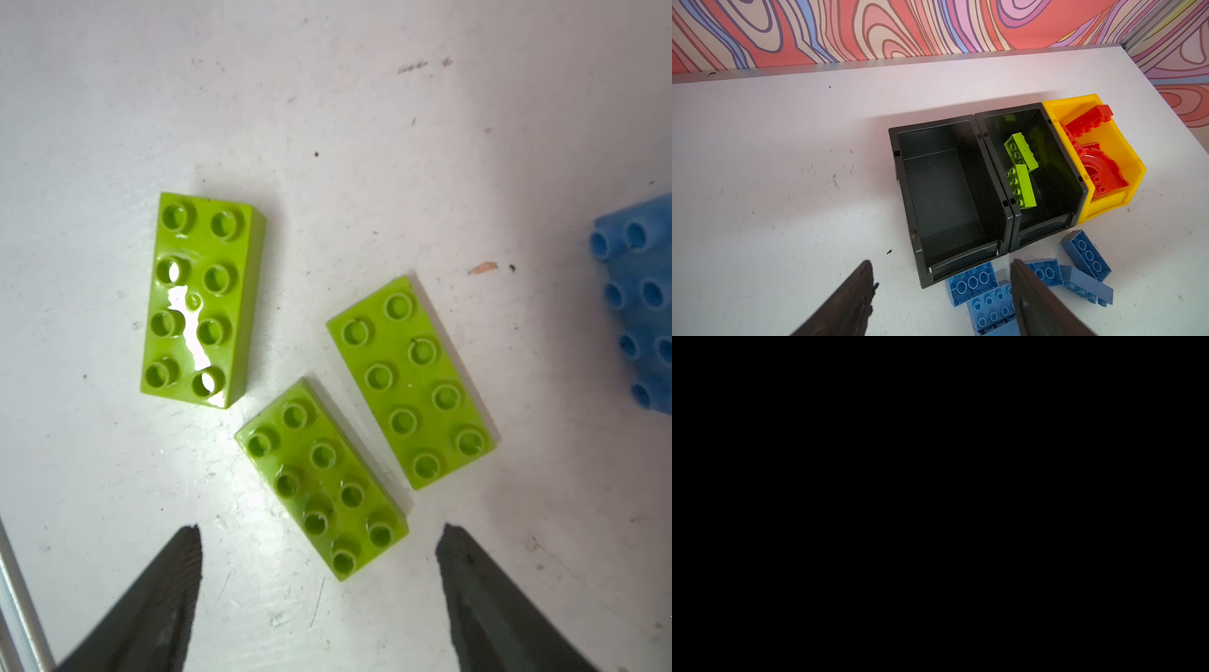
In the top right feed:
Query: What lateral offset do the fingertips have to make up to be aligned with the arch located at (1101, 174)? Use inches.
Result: Right by 10.5 in
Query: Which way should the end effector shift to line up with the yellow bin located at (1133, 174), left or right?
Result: Right
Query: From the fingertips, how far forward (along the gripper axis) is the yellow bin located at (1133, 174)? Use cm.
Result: Approximately 19.4 cm
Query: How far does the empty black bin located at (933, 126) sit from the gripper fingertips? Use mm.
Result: Approximately 185 mm
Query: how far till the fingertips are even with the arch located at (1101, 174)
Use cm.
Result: Approximately 20.5 cm
